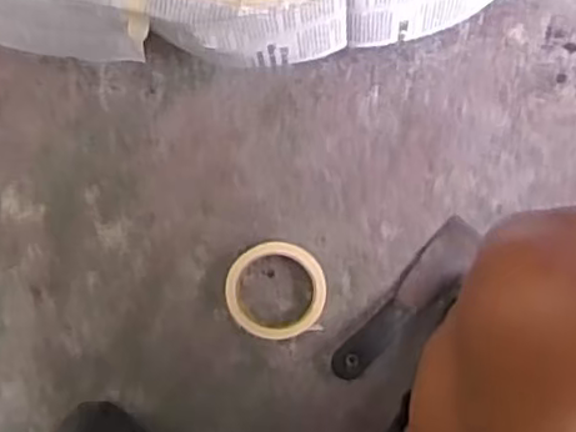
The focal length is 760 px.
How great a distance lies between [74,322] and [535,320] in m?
0.565

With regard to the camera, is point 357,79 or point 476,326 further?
point 357,79

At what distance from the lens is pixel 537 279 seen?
0.374 m

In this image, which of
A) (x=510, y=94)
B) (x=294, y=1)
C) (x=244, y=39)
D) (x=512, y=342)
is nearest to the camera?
(x=512, y=342)

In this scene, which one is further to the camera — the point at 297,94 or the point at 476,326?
the point at 297,94

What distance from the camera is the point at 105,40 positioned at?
2.201 feet

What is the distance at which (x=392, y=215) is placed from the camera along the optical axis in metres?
0.779

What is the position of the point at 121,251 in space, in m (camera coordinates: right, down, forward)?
(-0.175, 0.038, 0.800)

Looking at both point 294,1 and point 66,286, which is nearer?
point 294,1

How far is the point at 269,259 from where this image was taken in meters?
0.785

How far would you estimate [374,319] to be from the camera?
2.572 ft

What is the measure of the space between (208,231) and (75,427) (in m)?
0.246

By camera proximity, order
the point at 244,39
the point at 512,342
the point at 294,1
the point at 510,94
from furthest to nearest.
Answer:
the point at 510,94, the point at 244,39, the point at 294,1, the point at 512,342

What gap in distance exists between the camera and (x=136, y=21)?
24.77 inches

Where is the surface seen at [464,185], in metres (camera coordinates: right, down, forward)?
(0.177, -0.031, 0.768)

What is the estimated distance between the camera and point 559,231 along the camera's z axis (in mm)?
387

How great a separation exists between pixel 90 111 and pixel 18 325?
24.5cm

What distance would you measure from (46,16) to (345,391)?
1.519 ft

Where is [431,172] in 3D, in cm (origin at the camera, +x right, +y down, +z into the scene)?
(14.5, -4.3, 77.2)

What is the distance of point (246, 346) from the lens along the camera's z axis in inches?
31.27

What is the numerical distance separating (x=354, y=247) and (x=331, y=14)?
24.1 cm

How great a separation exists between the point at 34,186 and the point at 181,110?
179 mm

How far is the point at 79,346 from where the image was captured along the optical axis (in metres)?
0.817
